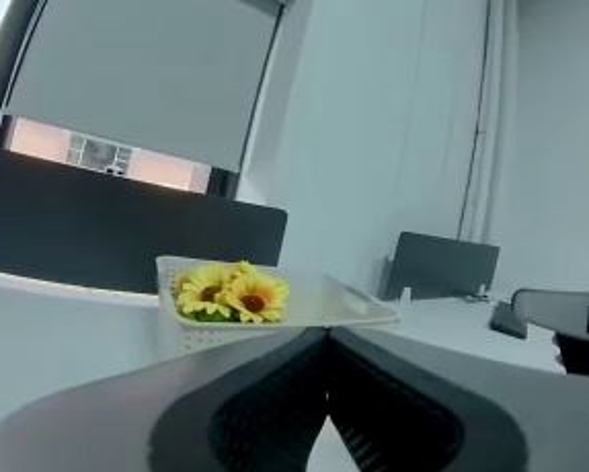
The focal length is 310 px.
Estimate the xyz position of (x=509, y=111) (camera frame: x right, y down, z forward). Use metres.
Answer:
(1.151, -0.631, 1.334)

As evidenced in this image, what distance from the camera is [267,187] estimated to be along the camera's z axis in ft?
2.711

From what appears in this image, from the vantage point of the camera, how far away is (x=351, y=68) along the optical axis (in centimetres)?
87.1

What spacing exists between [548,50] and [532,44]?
11.4 centimetres

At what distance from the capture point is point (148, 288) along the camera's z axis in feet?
2.099

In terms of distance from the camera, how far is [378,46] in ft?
2.967

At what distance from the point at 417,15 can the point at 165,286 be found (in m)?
1.280

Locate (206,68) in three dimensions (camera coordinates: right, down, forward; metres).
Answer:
(-0.276, -0.495, 0.835)

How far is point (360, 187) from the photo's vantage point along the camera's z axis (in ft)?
3.248

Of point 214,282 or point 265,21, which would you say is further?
point 265,21

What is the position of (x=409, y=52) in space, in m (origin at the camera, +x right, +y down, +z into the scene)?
(0.434, -0.690, 0.991)

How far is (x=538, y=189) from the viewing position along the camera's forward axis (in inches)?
51.13

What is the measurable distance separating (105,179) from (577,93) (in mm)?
1989

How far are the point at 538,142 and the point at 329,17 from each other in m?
1.299

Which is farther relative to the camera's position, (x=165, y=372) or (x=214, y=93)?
(x=214, y=93)

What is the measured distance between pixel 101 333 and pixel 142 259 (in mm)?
181

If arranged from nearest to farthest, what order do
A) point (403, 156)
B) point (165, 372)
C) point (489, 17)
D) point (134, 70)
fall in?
point (165, 372)
point (134, 70)
point (403, 156)
point (489, 17)

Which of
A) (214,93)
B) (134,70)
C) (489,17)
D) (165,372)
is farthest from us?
(489,17)

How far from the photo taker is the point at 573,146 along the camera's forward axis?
1.149 meters

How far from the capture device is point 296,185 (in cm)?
86.2

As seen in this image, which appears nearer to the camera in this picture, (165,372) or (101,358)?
(165,372)

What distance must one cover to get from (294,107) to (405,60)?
1.782 ft

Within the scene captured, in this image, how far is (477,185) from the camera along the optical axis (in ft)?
4.328
